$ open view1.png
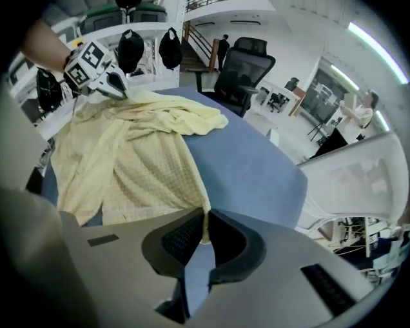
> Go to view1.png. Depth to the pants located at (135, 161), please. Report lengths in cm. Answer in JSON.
{"result_cm": 15.2}
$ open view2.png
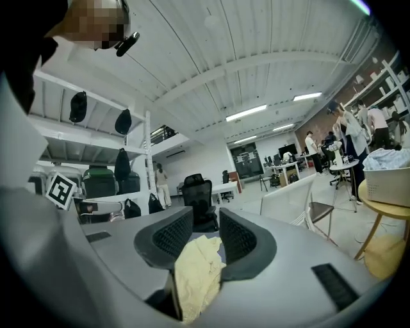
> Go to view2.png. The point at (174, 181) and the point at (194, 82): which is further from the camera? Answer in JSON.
{"result": "point at (174, 181)"}
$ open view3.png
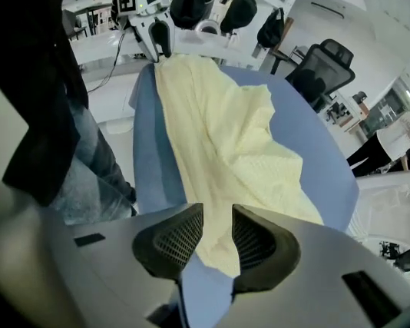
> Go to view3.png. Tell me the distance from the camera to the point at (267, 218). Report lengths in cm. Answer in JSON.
{"result_cm": 6.9}
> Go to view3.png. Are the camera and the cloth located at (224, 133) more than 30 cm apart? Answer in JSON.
{"result": false}
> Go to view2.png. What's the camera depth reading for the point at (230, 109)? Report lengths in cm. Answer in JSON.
{"result_cm": 282.7}
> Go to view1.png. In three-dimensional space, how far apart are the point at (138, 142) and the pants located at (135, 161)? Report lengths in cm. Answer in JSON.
{"result_cm": 4.2}
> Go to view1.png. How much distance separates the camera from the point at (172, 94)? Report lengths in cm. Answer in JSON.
{"result_cm": 33.1}
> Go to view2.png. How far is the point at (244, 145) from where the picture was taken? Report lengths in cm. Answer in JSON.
{"result_cm": 467.3}
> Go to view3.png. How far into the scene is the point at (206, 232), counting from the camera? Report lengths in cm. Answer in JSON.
{"result_cm": 13.9}
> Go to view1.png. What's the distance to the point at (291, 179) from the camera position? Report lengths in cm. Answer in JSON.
{"result_cm": 18.4}
